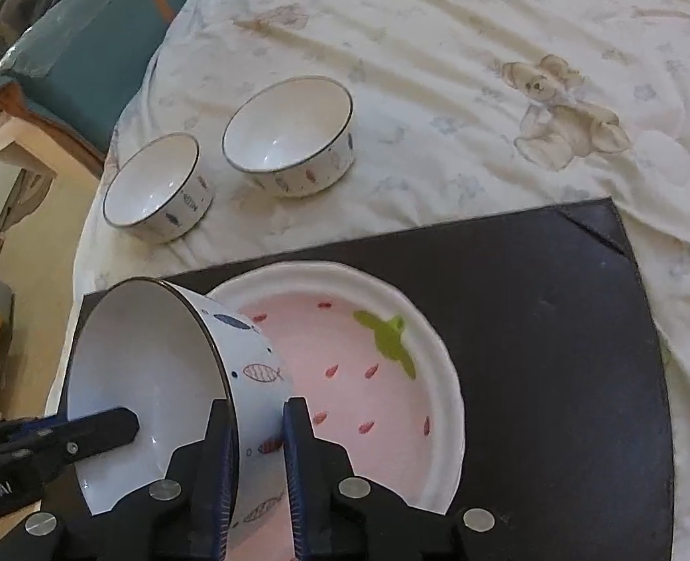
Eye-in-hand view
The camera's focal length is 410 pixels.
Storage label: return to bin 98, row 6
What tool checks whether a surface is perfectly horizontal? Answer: A spirit level.
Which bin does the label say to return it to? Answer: The label says to return it to bin 98.
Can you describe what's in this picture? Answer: A black gripper holds a white bowl with a fish pattern over a pink strawberry-style plate on a dark board, with two similar bowls nearby on a teddy-bear-print cloth.
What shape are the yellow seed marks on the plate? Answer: They're red, and teardrop-shaped.
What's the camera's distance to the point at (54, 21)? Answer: 0.385 meters.
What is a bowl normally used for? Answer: A bowl is normally used to hold food such as soup, cereal or rice.
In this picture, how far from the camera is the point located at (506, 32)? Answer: 0.333 meters.
